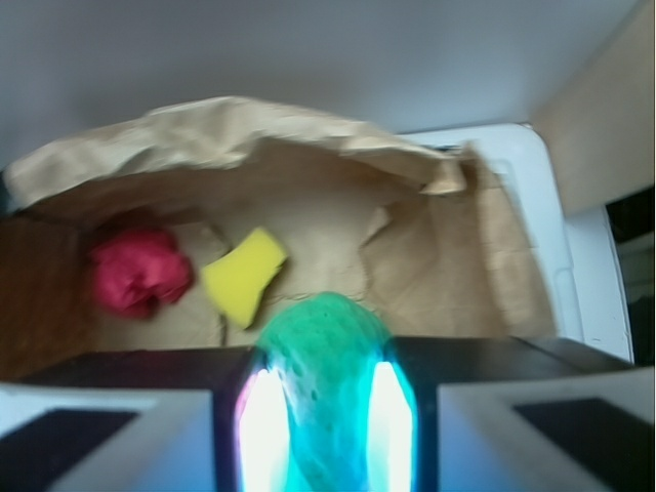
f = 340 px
### Between point column 647, row 122 and point column 40, row 118, which is nearer the lens?
Options: point column 40, row 118 | point column 647, row 122
point column 647, row 122

